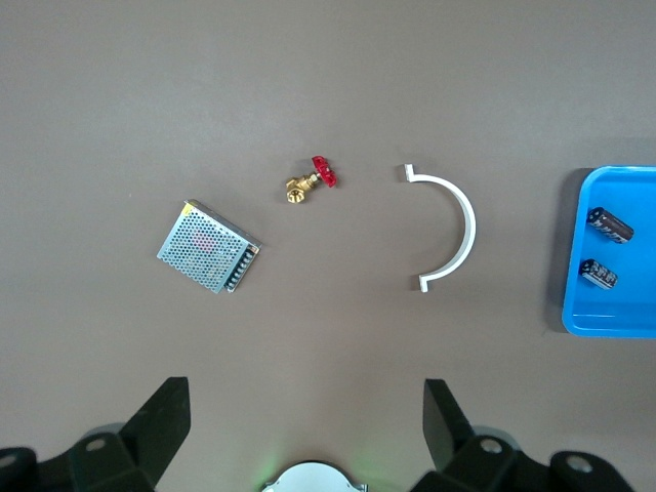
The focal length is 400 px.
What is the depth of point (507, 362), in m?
0.665
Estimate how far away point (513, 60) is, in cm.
57.1
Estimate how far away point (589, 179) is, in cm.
56.8
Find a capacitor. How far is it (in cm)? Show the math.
Location: (600, 217)
Endpoints: (589, 211), (629, 239)
Size in the image = √((629 − 589)² + (239 − 211)²) = 49 px
Real size ≈ 7.0 cm
Depth = focal length × real size ÷ size in the image = 400 × 7.0 ÷ 49 = 57.1 cm
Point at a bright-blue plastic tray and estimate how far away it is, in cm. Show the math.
Location: (620, 312)
Endpoints: (609, 166), (609, 336)
Size in the image = 336 − 166 = 170 px
Real size ≈ 26.5 cm
Depth = focal length × real size ÷ size in the image = 400 × 26.5 ÷ 170 = 62.4 cm
